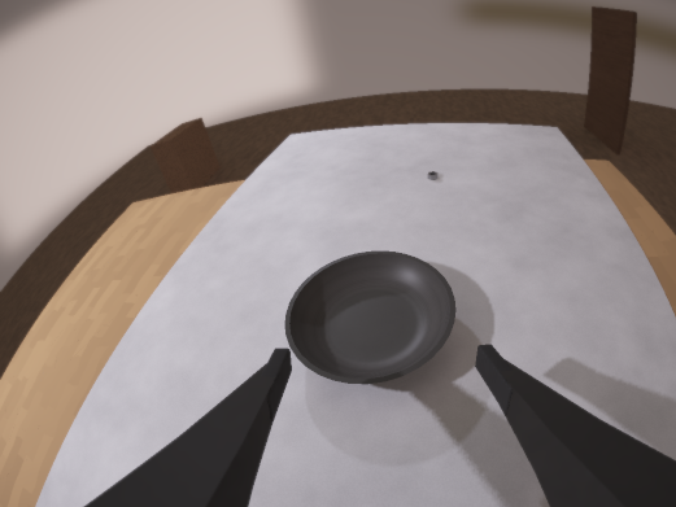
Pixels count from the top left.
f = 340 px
camera view, up or down, to get the fingers pointed at point (618, 267)
Answer:
Looks like up.
the bowl located at (370, 317) less than 30 mm from the end effector fingertips
(yes/no)
Answer:
no
Which is nearer the gripper, point (82, 270) or point (173, 237)?
Answer:
That would be point (173, 237).
Which side of the fingers is point (618, 267) on, and how far over (mm)? Roughly is fine.
Answer:
For point (618, 267): 179 mm right.
how far in front of the tool tip is point (618, 267), along the approach
Measure in mm. Roughly is fine.
Answer:
About 69 mm, forward only.
